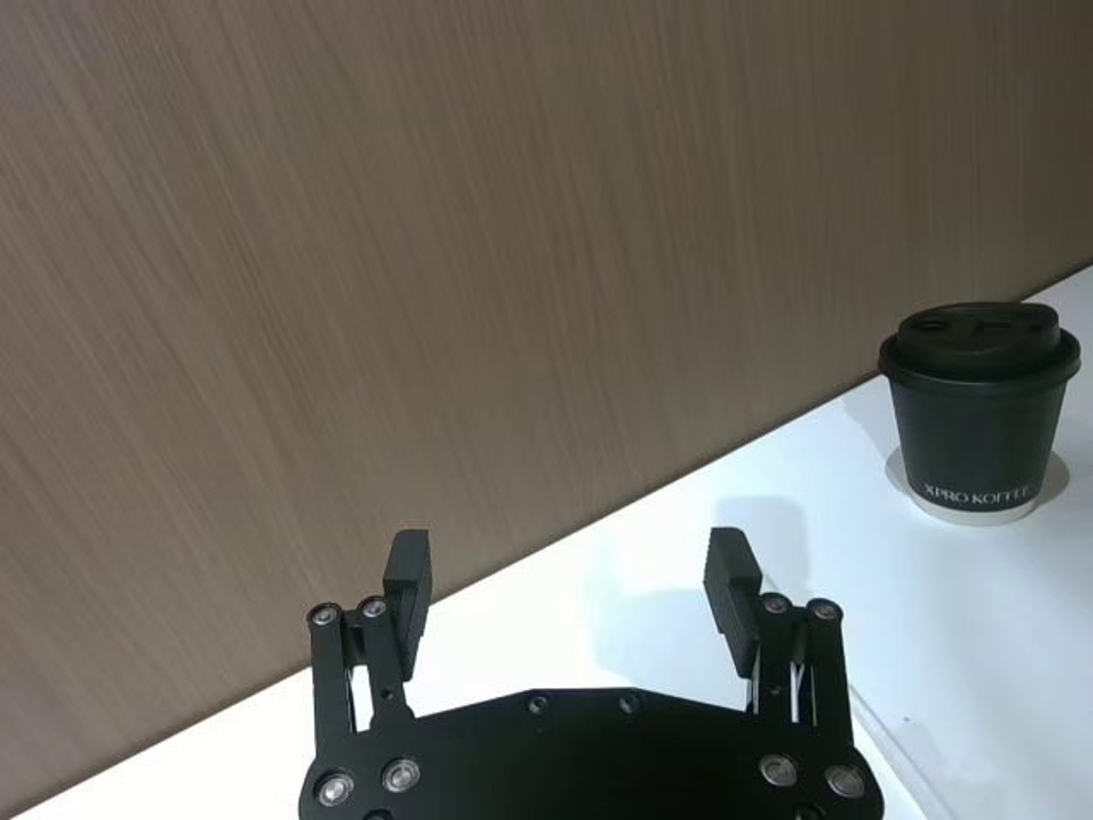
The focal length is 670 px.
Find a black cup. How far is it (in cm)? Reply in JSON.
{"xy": [977, 371], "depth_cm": 32.6}
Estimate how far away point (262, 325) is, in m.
0.343
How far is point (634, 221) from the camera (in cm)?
42.0
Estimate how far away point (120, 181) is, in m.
0.299
